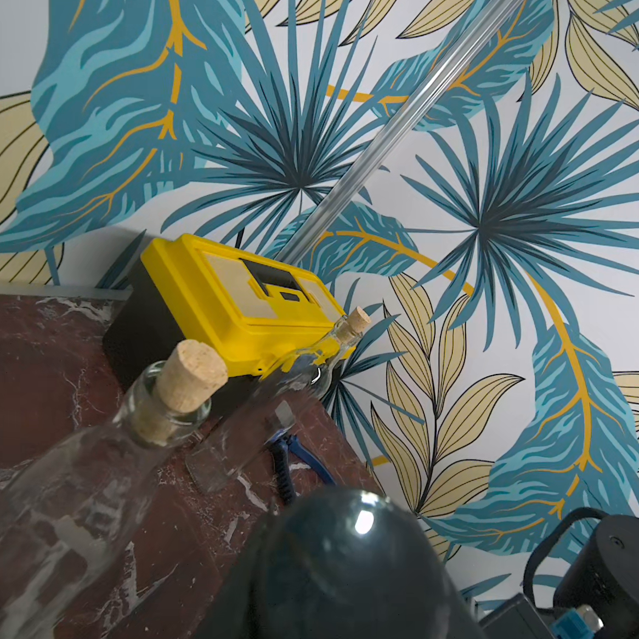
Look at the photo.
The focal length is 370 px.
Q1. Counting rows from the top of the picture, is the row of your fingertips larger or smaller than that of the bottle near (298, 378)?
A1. larger

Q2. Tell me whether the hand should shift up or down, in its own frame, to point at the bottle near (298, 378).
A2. down

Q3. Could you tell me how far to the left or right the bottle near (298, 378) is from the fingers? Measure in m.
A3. left 0.038 m

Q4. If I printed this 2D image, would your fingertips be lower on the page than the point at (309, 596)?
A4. no

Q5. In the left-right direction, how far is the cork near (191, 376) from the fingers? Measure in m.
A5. left 0.053 m

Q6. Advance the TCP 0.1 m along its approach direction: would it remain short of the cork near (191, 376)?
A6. no

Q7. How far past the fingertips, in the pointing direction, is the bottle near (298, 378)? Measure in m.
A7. 0.254 m

